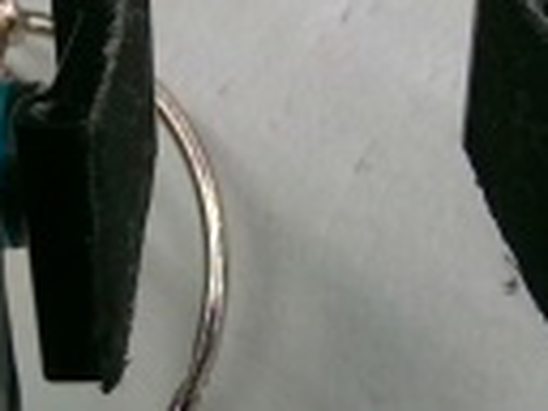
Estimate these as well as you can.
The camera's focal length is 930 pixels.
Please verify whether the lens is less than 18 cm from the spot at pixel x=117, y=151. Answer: Yes
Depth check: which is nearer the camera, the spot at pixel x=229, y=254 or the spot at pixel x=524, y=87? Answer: spot at pixel x=524, y=87
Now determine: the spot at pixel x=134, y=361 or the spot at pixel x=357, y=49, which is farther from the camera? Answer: spot at pixel x=357, y=49
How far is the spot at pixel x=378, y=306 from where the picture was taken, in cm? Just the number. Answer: 14.6
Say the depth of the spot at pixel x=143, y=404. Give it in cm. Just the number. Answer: 14.1
